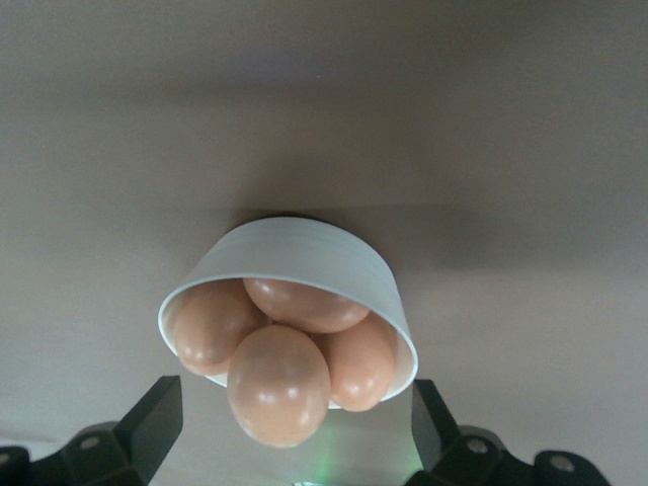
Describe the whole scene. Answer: A white bowl holding four brownish-orange eggs sits on a plain, pale surface, with one egg bulging out past the near rim. Two dark gripper fingers reach in from the bottom corners, and a soft shadow falls behind the bowl. There is a faint green glow near the bottom edge.
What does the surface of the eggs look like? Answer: Smooth and slightly shiny
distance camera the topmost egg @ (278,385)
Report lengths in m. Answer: 0.152 meters
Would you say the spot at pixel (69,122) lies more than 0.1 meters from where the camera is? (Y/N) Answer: Y
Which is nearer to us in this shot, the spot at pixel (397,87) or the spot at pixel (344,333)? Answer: The spot at pixel (397,87)
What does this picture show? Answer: A robot gripper's dark fingers are near a white bowl of brown eggs on a plain, light surface.
